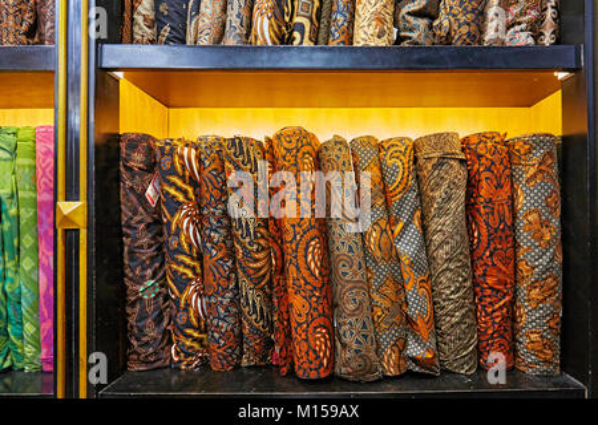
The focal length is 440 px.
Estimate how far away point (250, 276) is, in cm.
103.4
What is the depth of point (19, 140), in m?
1.043
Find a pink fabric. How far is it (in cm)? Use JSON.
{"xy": [47, 241], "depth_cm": 103.4}
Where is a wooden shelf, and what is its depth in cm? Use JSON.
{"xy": [331, 384], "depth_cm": 99.7}
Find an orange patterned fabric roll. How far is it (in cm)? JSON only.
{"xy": [306, 258], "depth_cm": 98.3}
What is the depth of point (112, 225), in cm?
102.5
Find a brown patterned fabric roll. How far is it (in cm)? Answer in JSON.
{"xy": [348, 271], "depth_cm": 98.7}
